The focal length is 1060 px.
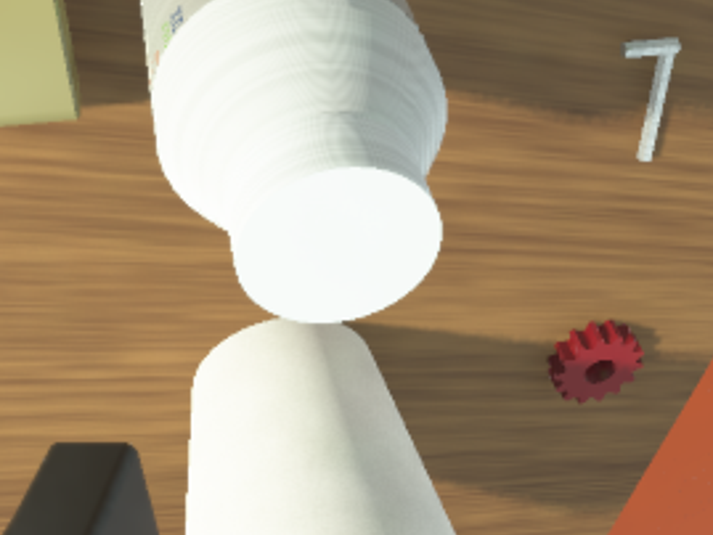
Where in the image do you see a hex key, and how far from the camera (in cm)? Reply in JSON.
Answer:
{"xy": [658, 86], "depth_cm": 26.7}

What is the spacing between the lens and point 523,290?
0.315m

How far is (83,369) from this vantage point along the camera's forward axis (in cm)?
30.0

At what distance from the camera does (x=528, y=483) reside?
0.386 meters

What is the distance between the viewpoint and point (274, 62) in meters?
0.159

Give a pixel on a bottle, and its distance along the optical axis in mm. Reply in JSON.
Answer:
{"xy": [290, 78], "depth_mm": 158}

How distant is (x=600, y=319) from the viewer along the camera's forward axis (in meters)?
0.332

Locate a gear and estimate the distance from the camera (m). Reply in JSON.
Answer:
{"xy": [595, 361], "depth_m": 0.332}

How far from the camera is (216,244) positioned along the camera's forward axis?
0.918ft

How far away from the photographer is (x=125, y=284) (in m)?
0.283
